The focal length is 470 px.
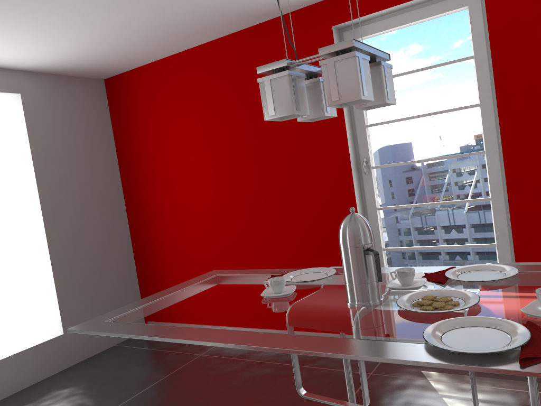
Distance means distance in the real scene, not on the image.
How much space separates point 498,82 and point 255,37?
72.4 inches

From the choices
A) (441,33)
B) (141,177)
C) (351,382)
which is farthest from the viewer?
(141,177)

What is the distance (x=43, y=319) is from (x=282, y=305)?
3535 mm

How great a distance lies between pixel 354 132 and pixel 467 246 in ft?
3.75

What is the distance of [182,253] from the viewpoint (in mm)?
4462

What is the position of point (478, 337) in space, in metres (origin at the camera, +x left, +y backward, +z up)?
(-0.45, -1.02, -0.29)

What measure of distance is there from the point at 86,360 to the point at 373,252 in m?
3.74

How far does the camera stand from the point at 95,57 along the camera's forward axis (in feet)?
12.9

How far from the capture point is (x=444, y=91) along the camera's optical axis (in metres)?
3.15

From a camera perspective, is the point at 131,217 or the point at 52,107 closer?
the point at 52,107

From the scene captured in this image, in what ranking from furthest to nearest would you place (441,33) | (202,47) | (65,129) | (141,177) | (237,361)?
(141,177), (65,129), (202,47), (237,361), (441,33)

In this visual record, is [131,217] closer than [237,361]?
No

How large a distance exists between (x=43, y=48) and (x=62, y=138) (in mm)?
944

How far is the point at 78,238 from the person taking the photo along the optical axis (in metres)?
4.31

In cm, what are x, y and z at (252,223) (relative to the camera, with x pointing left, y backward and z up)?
(15, -398, -17)

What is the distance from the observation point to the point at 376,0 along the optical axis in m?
3.19

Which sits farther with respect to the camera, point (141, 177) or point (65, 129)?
point (141, 177)

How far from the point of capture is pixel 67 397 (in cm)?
349

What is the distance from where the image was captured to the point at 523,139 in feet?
9.31

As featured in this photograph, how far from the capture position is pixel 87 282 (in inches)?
171

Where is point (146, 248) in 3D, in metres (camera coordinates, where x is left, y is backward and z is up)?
(1.25, -4.72, -0.45)

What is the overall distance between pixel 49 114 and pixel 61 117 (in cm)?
12

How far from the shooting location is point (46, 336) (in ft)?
13.5
